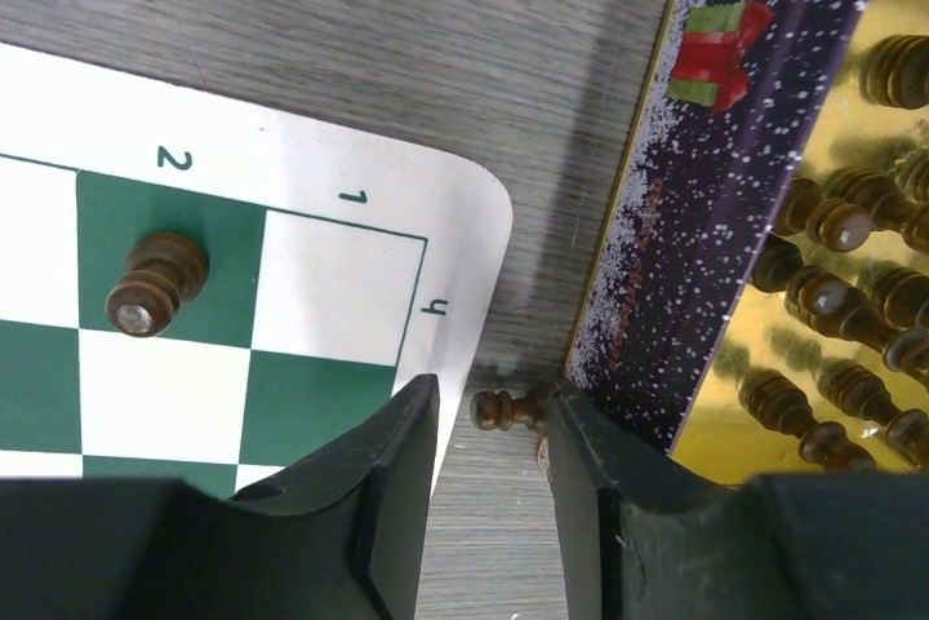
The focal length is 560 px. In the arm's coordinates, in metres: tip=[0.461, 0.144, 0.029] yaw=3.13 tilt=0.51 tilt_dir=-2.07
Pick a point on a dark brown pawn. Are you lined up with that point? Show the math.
Dark brown pawn: pixel (163, 280)
Spot straight below the gripper: (480, 365)
Gap right in the picture ≈ -0.068 m
Gap up in the picture ≈ 0.039 m
Picture right, in the arm's axes = (cos(yaw), sin(yaw)) = (cos(3.13), sin(3.13)) = (-1.000, 0.012)
Picture up, in the arm's axes = (-sin(yaw), cos(yaw)) = (-0.012, -1.000)
Move = gap right * picture right + gap up * picture up = -0.068 * (-1.000, 0.012) + 0.039 * (-0.012, -1.000) = (0.068, -0.040) m
Goal = tip + move = (0.461, 0.144) + (0.068, -0.040) = (0.529, 0.104) m
Length of the move = sqrt(0.068^2 + (-0.040)^2) = 0.079 m
Lined up (within 0.02 m)? 0.079 >= 0.02, so no
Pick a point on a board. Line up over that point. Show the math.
Board: pixel (345, 222)
Spot straight below the gripper: (480, 365)
Gap right in the picture ≈ -0.033 m
Gap up in the picture ≈ 0.044 m
Picture right, in the arm's axes = (cos(yaw), sin(yaw)) = (cos(3.13), sin(3.13)) = (-1.000, 0.012)
Picture up, in the arm's axes = (-sin(yaw), cos(yaw)) = (-0.012, -1.000)
Move = gap right * picture right + gap up * picture up = -0.033 * (-1.000, 0.012) + 0.044 * (-0.012, -1.000) = (0.032, -0.044) m
Goal = tip + move = (0.461, 0.144) + (0.032, -0.044) = (0.493, 0.100) m
Length of the move = sqrt(0.032^2 + (-0.044)^2) = 0.054 m
Lined up before moving (within 0.02 m)? 0.054 >= 0.02, so no
